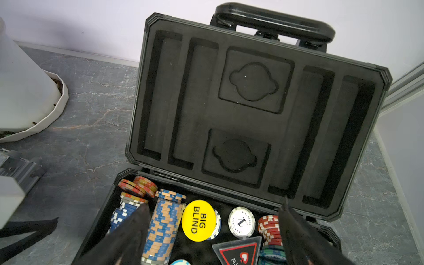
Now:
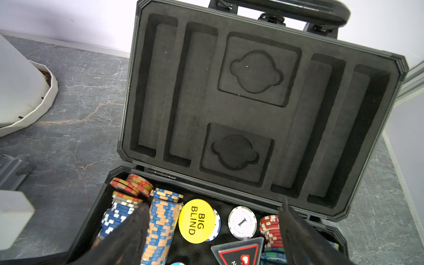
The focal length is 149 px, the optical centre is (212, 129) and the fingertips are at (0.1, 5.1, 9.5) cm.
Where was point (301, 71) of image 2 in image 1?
[294, 81]
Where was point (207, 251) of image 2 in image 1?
[208, 249]
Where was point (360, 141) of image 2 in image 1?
[350, 145]
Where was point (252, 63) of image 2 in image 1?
[249, 74]
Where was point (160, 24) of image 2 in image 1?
[166, 38]
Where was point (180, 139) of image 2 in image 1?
[183, 143]
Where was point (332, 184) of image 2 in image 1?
[326, 186]
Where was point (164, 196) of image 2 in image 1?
[169, 197]
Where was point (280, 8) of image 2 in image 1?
[273, 28]
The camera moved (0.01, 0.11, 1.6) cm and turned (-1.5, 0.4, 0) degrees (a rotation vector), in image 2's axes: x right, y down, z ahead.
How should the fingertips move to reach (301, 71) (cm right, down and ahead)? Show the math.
In image 1: (294, 81)
Lens distortion: small
Without the rotation = (294, 81) rotated by (1.5, -0.4, 0) degrees = (293, 77)
Shift in x = 293 - 301 = -8 px, too small to triangulate
Depth: about 17.3 cm
Right of the camera: about 10.4 cm
Down from the camera: about -6.3 cm
Offset = (right, down, depth) - fingertips = (10.4, -6.3, 17.3) - (0.1, 5.1, 9.5) = (10.3, -11.4, 7.8) cm
Between the fingers? no
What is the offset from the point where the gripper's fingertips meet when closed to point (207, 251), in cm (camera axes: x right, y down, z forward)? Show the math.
In image 1: (208, 249)
Lens distortion: small
Without the rotation = (208, 249) rotated by (1.5, -0.4, 0) degrees = (207, 243)
Shift in y = 243 - 251 = -8 px, too small to triangulate
Depth: about 19.5 cm
Right of the camera: about -0.7 cm
Down from the camera: about 15.0 cm
Offset = (right, down, depth) - fingertips = (-0.7, 15.0, 19.5) - (0.1, 5.1, 9.5) = (-0.8, 9.9, 10.0) cm
Between the fingers? no
